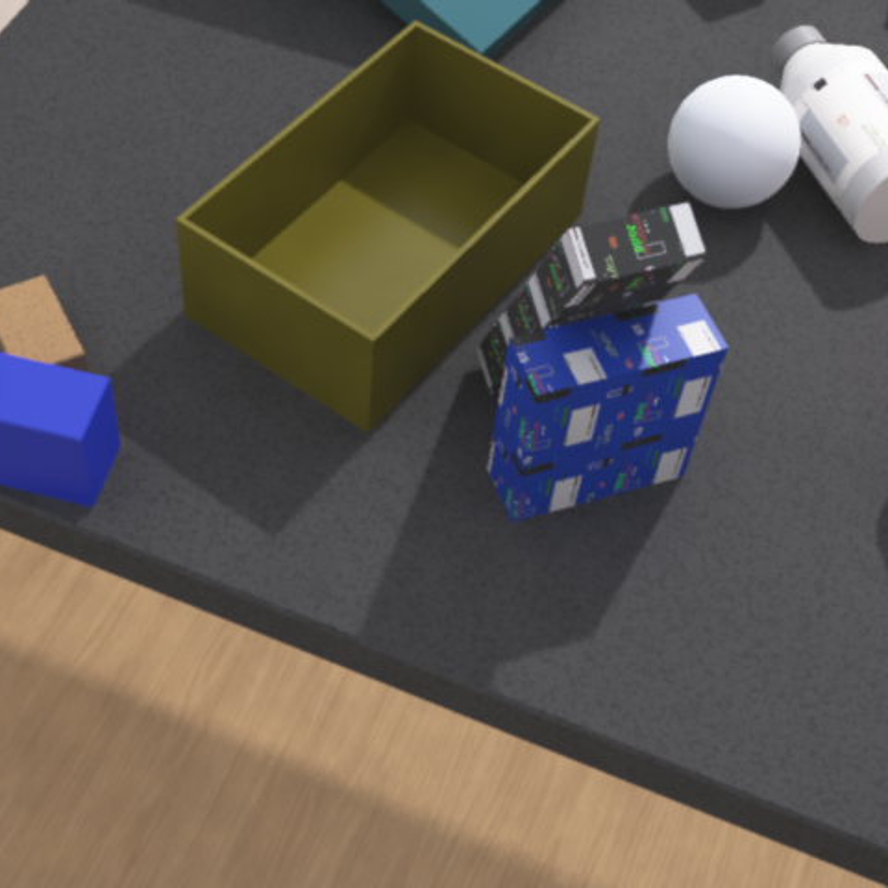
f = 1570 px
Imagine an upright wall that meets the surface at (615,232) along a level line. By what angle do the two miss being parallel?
67°
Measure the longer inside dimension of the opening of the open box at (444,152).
18 cm
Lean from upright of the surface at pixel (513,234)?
0°
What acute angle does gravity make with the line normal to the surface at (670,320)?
0°
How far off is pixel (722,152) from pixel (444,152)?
15 cm
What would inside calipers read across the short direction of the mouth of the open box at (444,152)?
11 cm
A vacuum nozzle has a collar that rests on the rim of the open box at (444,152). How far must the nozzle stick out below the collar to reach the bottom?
6 cm
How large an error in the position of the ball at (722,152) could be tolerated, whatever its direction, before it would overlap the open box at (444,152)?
5 cm
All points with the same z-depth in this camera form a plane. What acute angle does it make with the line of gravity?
54°
